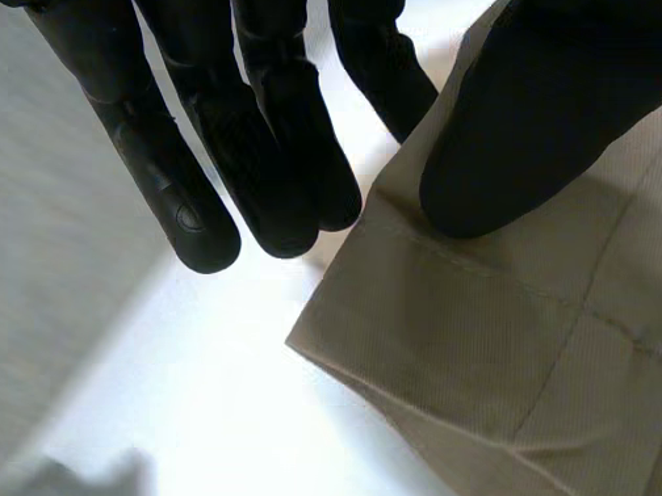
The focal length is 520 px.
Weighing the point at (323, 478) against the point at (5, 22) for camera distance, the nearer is the point at (323, 478).
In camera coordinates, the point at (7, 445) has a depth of 61.7 cm.
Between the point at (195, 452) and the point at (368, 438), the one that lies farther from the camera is the point at (195, 452).
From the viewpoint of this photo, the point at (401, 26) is 59.0 cm away.
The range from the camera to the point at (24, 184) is 60.2 cm.
